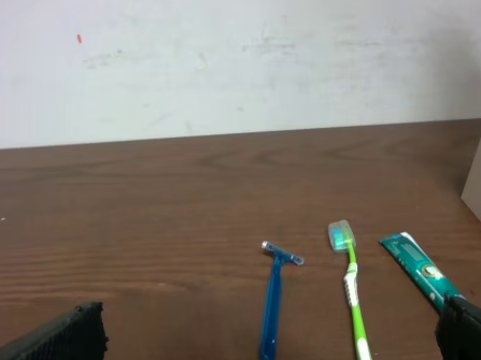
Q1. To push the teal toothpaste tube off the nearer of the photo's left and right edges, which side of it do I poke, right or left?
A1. left

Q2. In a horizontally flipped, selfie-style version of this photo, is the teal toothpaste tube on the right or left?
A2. left

